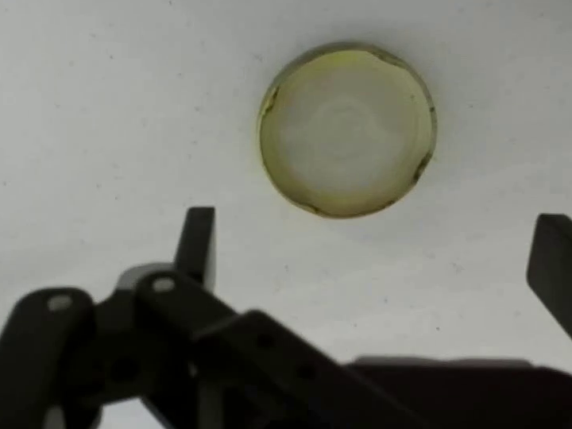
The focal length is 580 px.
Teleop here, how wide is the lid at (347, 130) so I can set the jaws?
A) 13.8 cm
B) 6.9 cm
B
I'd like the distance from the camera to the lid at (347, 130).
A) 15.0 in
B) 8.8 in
B
